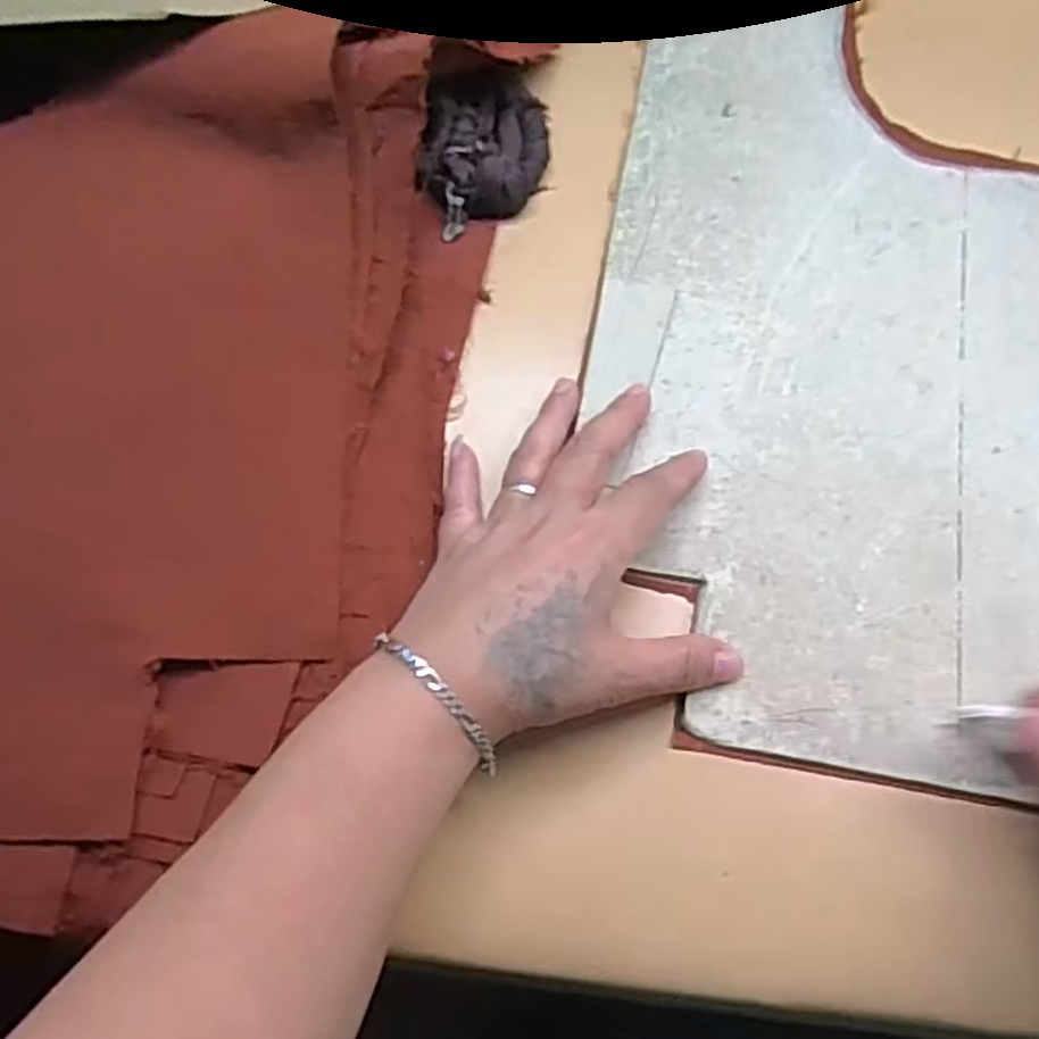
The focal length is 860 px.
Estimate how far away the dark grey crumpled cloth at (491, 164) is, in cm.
38.7
